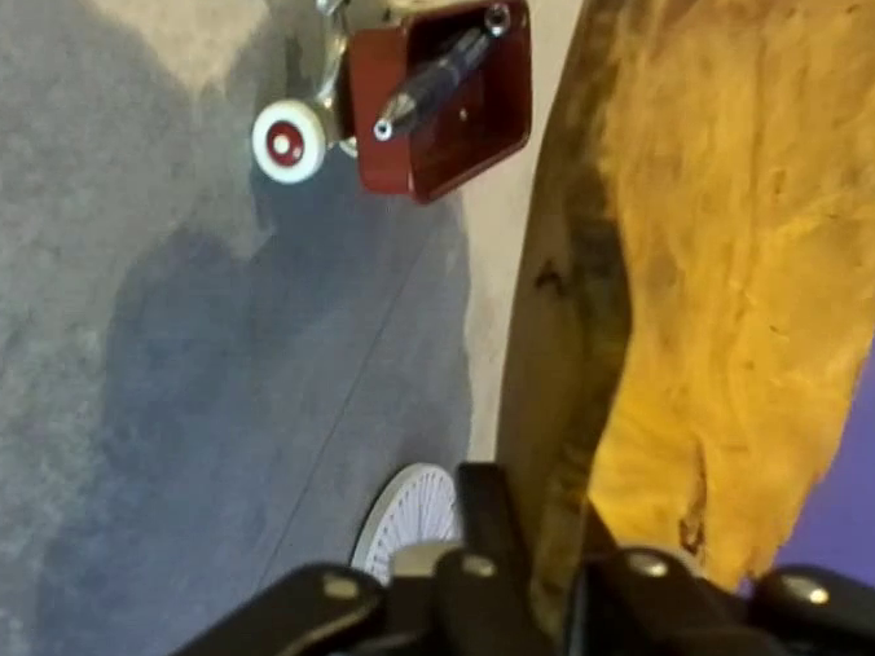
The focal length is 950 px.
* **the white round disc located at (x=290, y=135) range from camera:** 250 mm
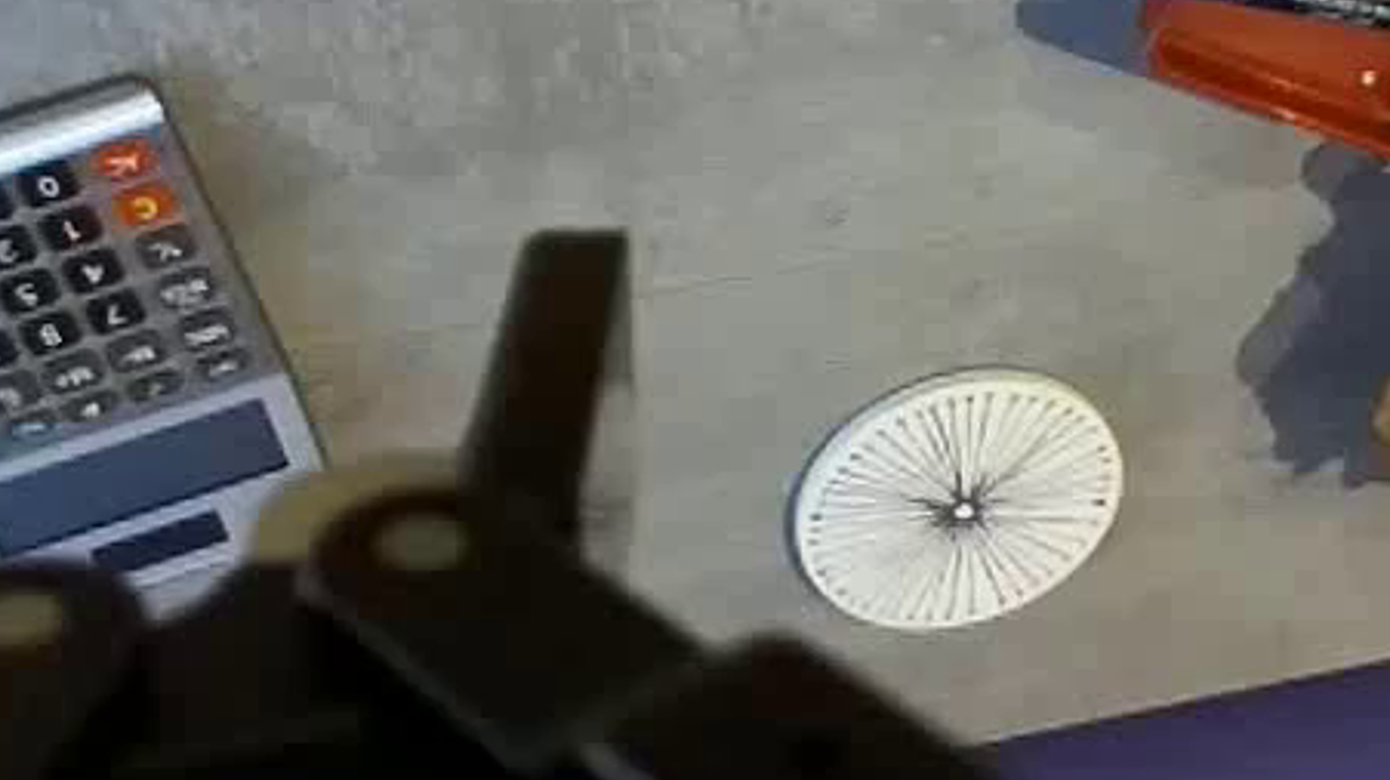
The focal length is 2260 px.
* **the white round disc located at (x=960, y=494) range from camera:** 696 mm
